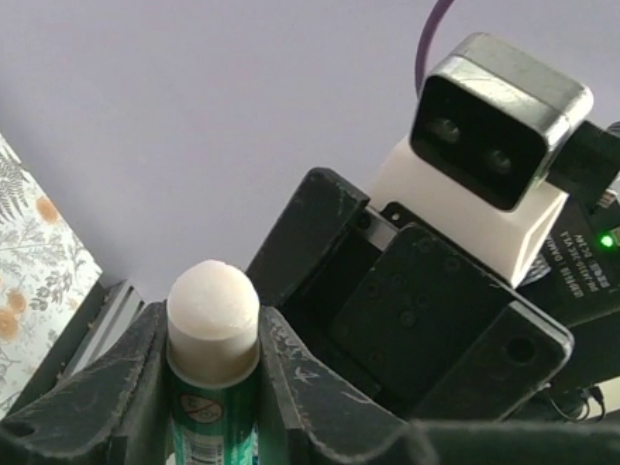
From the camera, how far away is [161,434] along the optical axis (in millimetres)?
113

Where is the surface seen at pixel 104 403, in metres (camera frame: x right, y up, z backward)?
(-0.028, -0.024, -0.081)

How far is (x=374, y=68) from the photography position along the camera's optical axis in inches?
30.90

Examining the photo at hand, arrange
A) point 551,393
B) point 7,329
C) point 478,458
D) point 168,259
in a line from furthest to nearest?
point 551,393, point 168,259, point 7,329, point 478,458

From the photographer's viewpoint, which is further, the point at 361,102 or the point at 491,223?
the point at 361,102

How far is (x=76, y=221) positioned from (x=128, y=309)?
0.153 m

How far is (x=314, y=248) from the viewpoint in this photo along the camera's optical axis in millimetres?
201

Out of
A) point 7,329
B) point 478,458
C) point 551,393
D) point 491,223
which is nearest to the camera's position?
point 478,458

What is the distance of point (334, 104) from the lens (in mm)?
805

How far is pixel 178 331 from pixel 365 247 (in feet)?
0.370

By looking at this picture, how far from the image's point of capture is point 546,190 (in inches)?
7.97

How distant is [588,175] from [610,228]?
0.251 ft

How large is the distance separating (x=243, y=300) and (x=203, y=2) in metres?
0.716

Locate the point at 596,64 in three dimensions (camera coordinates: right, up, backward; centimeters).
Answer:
(33.7, 20.0, -77.7)

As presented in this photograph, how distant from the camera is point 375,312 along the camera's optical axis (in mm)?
207

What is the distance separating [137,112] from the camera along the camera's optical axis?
2.655 feet

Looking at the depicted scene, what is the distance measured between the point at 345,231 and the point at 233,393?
0.097 metres

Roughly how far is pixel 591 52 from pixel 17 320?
74.6 centimetres

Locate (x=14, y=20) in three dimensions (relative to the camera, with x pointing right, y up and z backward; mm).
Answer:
(-391, 282, -756)

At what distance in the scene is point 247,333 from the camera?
11.2 cm

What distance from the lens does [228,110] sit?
2.656 feet

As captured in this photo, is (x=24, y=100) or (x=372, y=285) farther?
(x=24, y=100)

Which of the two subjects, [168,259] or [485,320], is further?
[168,259]
